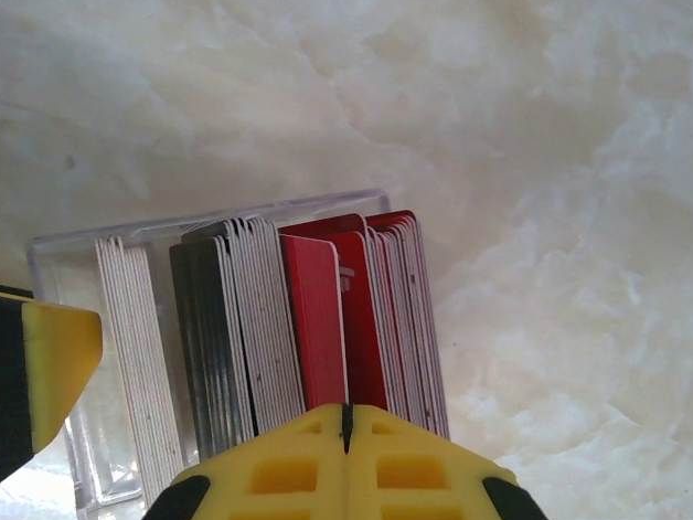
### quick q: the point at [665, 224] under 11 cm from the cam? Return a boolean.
False

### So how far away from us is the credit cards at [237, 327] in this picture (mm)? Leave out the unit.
106

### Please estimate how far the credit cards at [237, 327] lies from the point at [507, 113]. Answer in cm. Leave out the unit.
15.7

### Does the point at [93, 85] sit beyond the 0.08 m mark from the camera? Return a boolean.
True

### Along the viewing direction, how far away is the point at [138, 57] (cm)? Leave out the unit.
16.4

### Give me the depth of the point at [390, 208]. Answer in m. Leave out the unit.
0.186

